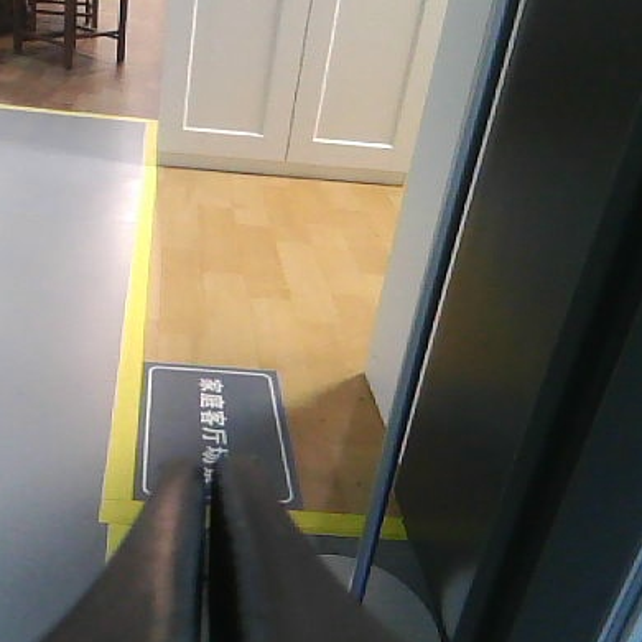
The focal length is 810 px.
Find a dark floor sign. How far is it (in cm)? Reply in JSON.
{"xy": [208, 415], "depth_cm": 167.7}
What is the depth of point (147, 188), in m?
2.770
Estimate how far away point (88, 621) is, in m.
0.071
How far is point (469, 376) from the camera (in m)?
1.176
